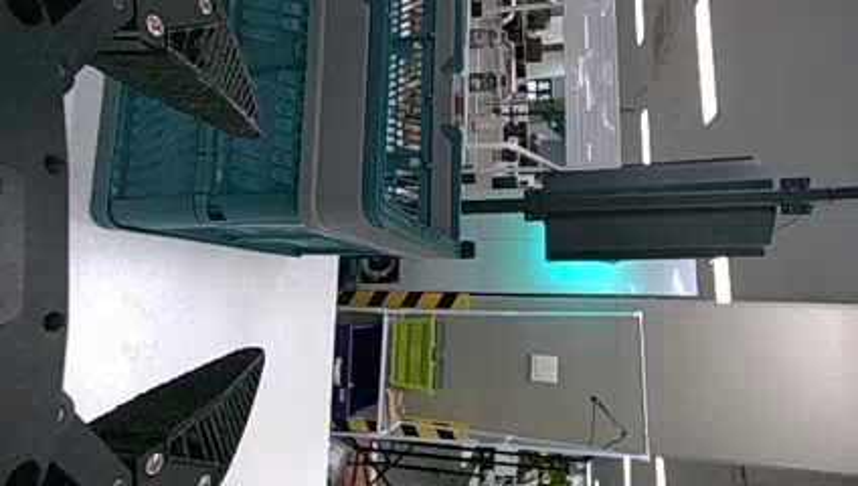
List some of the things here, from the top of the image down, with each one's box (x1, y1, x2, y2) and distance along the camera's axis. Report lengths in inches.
- teal plastic crate: [93, 0, 461, 257], 13.6 in
- lime green plastic crate: [389, 316, 437, 395], 77.4 in
- dark purple storage bin: [332, 324, 382, 421], 77.8 in
- white wall switch: [530, 354, 559, 383], 84.0 in

